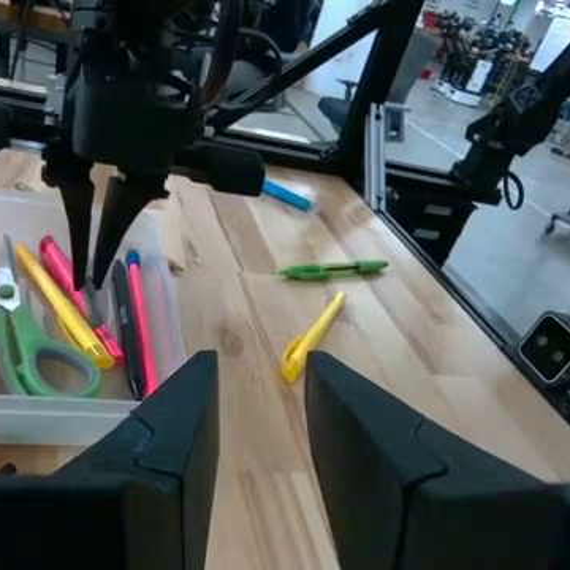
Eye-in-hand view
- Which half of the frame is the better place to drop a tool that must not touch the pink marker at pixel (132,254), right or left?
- Right.
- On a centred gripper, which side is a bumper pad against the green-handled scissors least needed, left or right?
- Right.
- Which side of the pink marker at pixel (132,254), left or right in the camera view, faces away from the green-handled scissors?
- Right.
